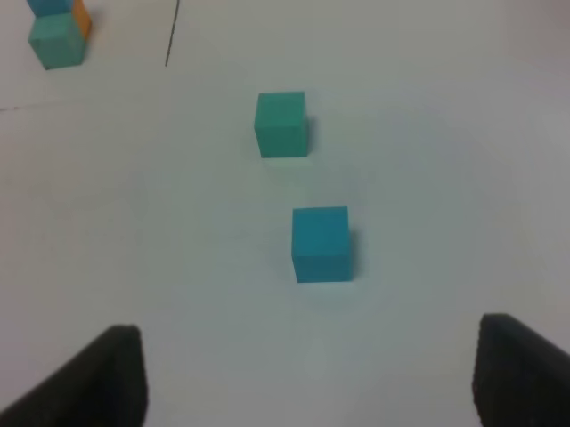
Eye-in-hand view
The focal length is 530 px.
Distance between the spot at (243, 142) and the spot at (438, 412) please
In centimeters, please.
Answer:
around 26.7 cm
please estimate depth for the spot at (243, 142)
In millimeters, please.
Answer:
around 470 mm
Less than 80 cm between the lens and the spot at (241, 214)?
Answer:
yes
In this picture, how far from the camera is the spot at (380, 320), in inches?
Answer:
around 14.0 in
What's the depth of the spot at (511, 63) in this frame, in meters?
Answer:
around 0.507 m
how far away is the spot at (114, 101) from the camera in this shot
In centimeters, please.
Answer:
around 51.6 cm
